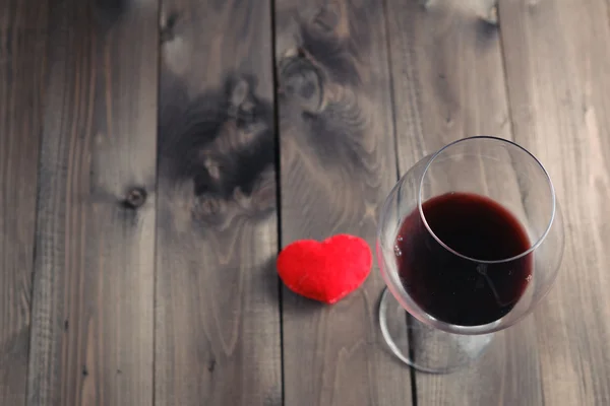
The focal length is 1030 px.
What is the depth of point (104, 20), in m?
0.740
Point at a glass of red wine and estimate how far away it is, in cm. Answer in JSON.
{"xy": [466, 250], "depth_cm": 53.2}
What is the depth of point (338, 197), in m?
0.693
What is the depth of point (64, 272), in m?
0.683
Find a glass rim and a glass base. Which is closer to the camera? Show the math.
Glass rim: at (474, 259), depth ≈ 50.2 cm
Glass base: at (426, 340), depth ≈ 66.1 cm
Compare the depths: 50.2 < 66.1
Answer: glass rim
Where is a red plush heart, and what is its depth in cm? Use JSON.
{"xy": [325, 267], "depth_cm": 66.0}
